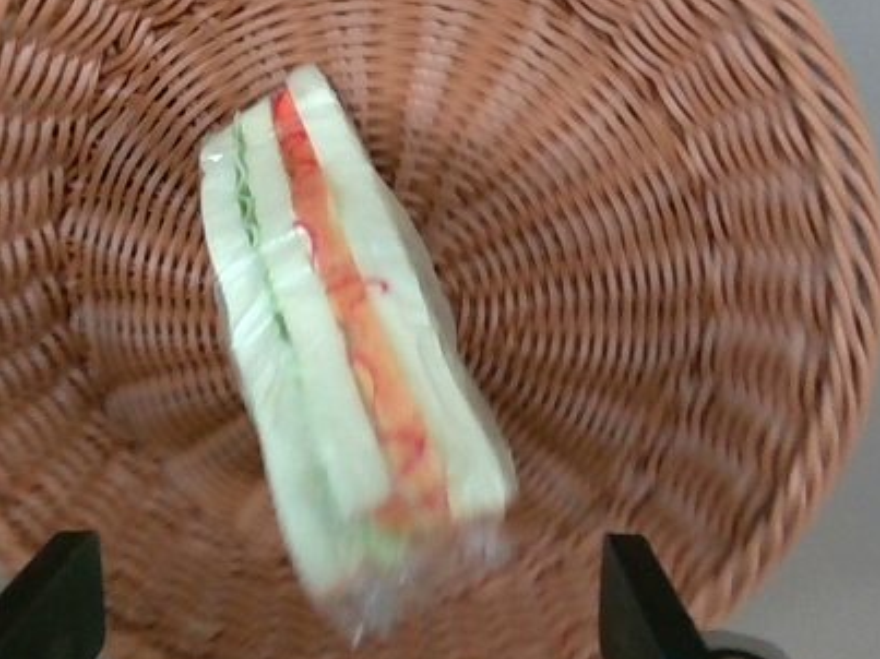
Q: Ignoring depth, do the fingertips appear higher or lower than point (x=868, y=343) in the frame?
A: lower
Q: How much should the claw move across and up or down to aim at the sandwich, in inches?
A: 0.2 left / 1.1 up
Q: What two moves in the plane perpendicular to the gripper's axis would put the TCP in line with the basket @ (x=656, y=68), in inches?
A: 3.4 right / 3.9 up
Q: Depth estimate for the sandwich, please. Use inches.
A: 7.7
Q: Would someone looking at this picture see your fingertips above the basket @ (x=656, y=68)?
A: no
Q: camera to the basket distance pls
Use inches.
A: 10.3
